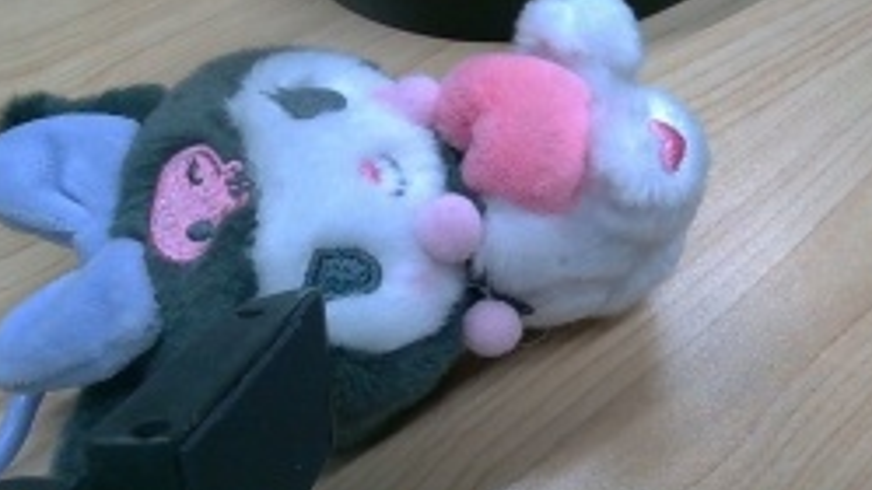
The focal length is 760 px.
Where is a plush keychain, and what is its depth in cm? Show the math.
Position in the image: (474, 197)
Edge pixels: (20, 306), (707, 170)
Apparent size = √((707 - 20)² + (306 - 170)²) = 700 px
Physical size ≈ 10.7 cm
Distance from the camera = focal length × physical size / apparent size = 760 × 10.7 / 700 = 11.6 cm
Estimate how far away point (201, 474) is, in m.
0.07
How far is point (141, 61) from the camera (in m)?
0.21
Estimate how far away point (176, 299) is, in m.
0.11
